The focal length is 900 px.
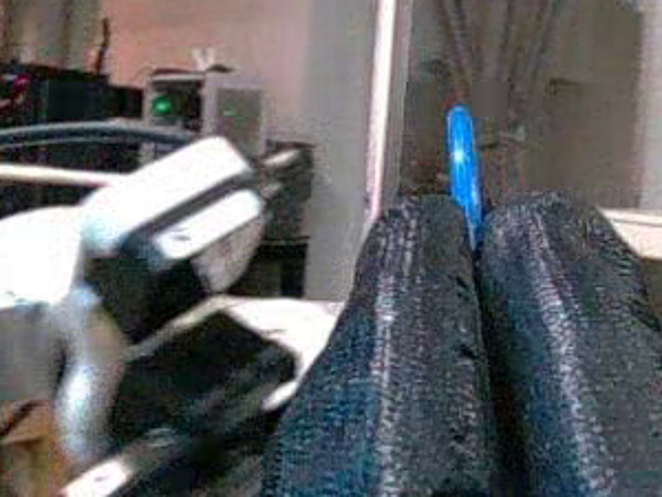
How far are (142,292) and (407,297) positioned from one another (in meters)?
0.185

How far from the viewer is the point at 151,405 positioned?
26.7 cm

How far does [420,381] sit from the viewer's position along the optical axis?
0.209ft

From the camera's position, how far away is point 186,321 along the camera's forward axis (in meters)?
0.272

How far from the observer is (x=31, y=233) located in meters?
0.327

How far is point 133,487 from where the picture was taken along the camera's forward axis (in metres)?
0.242

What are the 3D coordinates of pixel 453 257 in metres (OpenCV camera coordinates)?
(0.011, 0.001, 0.080)

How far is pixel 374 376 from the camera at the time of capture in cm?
6.4

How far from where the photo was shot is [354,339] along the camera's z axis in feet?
0.227

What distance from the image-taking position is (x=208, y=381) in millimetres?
264

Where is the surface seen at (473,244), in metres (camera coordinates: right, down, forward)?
(0.014, -0.001, 0.089)

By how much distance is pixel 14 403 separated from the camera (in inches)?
12.58

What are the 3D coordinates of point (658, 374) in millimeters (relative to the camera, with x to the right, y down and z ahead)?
(24, 9, 64)
